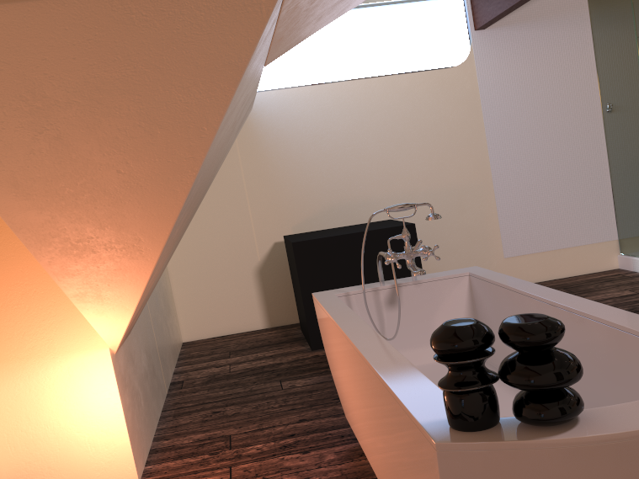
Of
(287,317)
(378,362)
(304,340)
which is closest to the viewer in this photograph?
(378,362)

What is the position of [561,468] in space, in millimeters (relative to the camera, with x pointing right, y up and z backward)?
(437, -414, -1327)

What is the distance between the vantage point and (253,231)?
242 inches

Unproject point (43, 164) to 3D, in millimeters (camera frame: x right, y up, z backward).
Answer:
(-666, 180, -1830)

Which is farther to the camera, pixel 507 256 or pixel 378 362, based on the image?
pixel 507 256

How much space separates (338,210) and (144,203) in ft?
13.7

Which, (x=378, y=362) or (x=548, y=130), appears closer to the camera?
(x=378, y=362)

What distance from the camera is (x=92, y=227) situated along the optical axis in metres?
2.16

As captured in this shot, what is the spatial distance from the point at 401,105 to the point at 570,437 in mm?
5149

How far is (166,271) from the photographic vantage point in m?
5.97

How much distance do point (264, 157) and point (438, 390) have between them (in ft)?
15.1

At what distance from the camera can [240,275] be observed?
617 cm

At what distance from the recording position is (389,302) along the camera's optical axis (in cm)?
333

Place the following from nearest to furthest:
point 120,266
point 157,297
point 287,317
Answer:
point 120,266
point 157,297
point 287,317

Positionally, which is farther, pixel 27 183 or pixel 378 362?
pixel 378 362

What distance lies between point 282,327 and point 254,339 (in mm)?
373

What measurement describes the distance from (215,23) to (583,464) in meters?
1.09

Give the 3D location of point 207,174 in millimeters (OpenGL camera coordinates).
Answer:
(-387, 224, -2607)

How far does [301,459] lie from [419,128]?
372 centimetres

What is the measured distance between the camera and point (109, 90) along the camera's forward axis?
1630mm

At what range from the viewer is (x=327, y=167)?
6.19 meters

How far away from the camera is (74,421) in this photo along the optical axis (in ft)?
10.3

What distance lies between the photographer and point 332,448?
3256 mm
